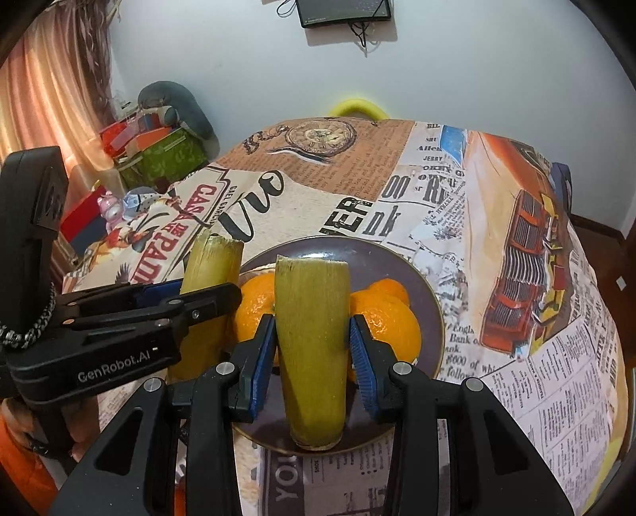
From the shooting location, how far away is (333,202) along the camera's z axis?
0.31 m

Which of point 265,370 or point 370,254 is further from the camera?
point 370,254

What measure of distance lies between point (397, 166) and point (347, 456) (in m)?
0.37

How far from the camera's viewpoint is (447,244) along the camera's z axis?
0.22 meters

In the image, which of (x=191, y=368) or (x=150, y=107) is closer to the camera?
(x=191, y=368)

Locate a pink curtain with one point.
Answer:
(48, 91)

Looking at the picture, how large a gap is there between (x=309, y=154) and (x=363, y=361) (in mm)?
371

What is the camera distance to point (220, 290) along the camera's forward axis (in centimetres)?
13.7

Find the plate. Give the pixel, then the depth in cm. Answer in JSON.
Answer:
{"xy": [429, 314], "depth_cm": 16.8}

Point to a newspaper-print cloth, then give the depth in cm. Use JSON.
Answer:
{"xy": [437, 191], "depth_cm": 27.8}

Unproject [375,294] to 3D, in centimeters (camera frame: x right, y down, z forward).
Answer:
(3.8, 1.8, 14.0)

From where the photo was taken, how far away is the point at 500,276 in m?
0.18

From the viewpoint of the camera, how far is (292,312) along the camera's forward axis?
10.6 cm

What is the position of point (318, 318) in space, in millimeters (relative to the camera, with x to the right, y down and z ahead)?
(4, 24, 105)

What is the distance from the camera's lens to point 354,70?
2.810 feet

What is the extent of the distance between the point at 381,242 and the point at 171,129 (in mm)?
1492

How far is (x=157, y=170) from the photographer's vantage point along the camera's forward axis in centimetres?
110.6

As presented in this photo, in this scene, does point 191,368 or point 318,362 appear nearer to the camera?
point 318,362

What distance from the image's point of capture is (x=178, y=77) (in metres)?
1.02

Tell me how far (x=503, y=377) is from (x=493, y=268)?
4.22 inches
